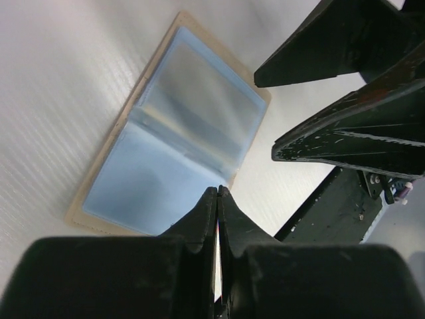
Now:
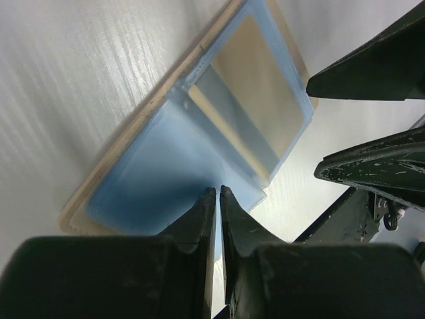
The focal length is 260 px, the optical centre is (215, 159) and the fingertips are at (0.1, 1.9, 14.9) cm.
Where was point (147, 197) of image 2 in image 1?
[128, 195]
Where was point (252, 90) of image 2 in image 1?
[200, 97]
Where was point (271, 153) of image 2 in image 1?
[233, 145]
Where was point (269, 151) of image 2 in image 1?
[231, 143]
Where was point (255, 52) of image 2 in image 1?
[194, 69]
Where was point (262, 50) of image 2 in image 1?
[200, 67]
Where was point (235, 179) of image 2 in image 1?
[202, 173]
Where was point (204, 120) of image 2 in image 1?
[163, 129]
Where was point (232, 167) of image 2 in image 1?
[197, 163]
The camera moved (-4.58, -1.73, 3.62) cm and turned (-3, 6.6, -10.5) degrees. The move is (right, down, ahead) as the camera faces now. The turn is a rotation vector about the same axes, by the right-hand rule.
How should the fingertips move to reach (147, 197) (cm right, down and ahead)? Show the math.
Match in image 1: (128, 195)
Lens distortion: small
Without the rotation = (128, 195) rotated by (3, -6.6, 10.5) degrees = (90, 163)
Parallax in x = 90 - 147 = -57 px
Pixels from centre = 90 - 215 = -125 px
Depth = (focal length * move right - pixels from centre * move ahead) / parallax = (260 * (-4.58) - (-125) * 3.62) / (-57) = (-1190.8 - (-452.5)) / (-57) = -738.3 / (-57) = 13.0 cm
Right of the camera = (x - centre x) * depth / focal length = (147 - 215) * 13.0 / 260 = -3.4 cm
Down from the camera = (y - centre y) * depth / focal length = (197 - 159) * 13.0 / 260 = 1.9 cm
Offset = (right, down, depth) - fingertips = (-3.4, 1.9, 13.0) - (0.1, 1.9, 14.9) = (-3.5, 0.0, -1.9) cm
Between the fingers? maybe
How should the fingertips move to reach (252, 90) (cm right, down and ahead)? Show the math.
Match in image 1: (200, 97)
Lens distortion: small
Without the rotation = (200, 97) rotated by (3, -6.6, 10.5) degrees = (183, 77)
Parallax in x = 183 - 252 = -69 px
Pixels from centre = 183 - 215 = -32 px
Depth = (focal length * move right - pixels from centre * move ahead) / parallax = (260 * (-4.58) - (-32) * 3.62) / (-69) = (-1190.8 - (-115.84)) / (-69) = -1074.96 / (-69) = 15.6 cm
Right of the camera = (x - centre x) * depth / focal length = (252 - 215) * 15.6 / 260 = 2.2 cm
Down from the camera = (y - centre y) * depth / focal length = (90 - 159) * 15.6 / 260 = -4.1 cm
Offset = (right, down, depth) - fingertips = (2.2, -4.1, 15.6) - (0.1, 1.9, 14.9) = (2.1, -6.0, 0.7) cm
Between the fingers? no
